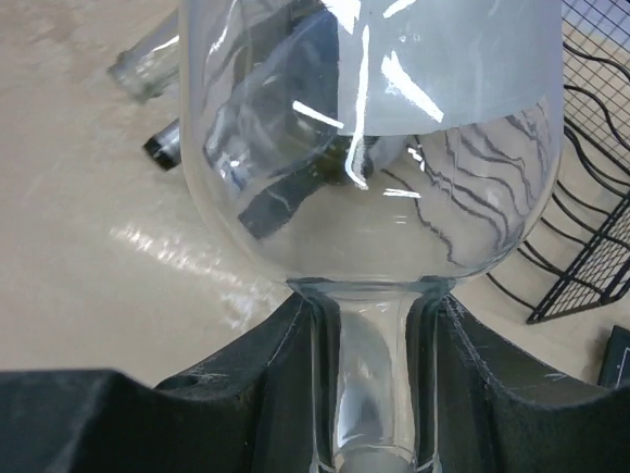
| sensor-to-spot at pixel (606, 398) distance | 1.8 inches. |
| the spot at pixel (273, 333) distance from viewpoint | 4.5 inches. |
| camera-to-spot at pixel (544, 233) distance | 16.9 inches. |
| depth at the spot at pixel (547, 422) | 2.3 inches. |
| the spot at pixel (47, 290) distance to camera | 16.8 inches. |
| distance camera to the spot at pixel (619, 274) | 11.4 inches. |
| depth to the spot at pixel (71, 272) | 17.0 inches. |
